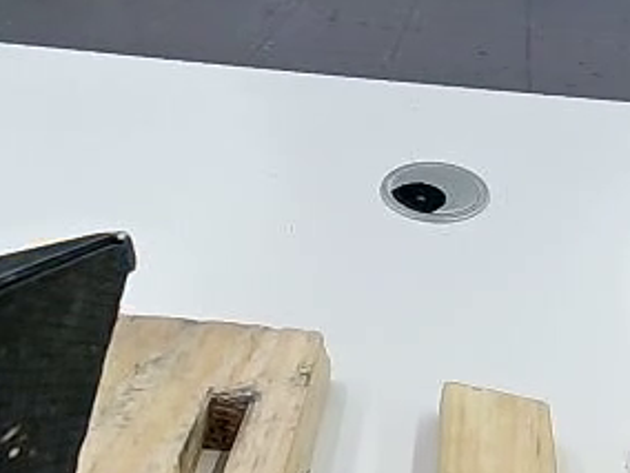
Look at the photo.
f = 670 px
Input: From this vantage point, how far off is the spot at (x=25, y=169)? (in m) Reply in plain English.
Output: Seen from the camera, the spot at (x=25, y=169) lies at a depth of 0.380 m.
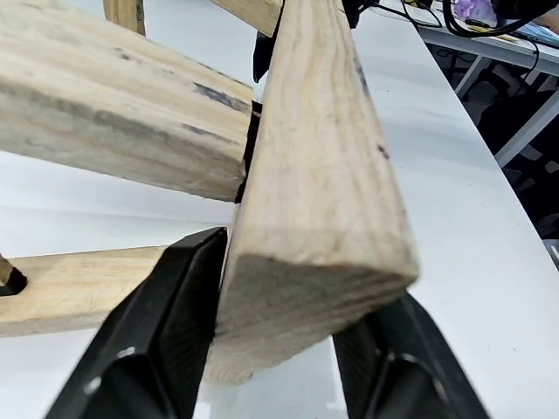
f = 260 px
Input: From this vantage point, how far off is the spot at (x=452, y=99)? (in m) Reply in plain English.
Output: Seen from the camera, the spot at (x=452, y=99) lies at a depth of 0.416 m.
